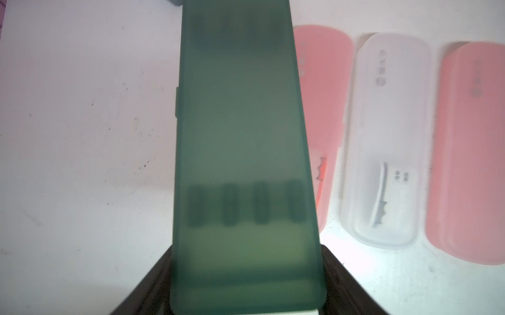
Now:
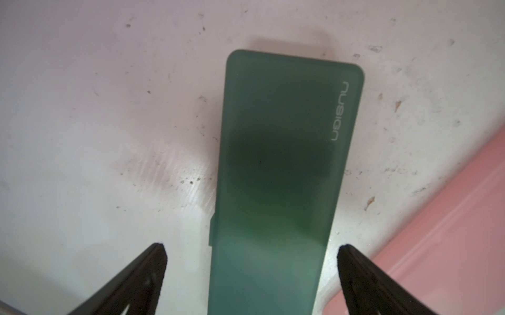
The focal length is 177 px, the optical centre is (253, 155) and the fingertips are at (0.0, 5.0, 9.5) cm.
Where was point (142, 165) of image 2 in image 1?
[119, 173]
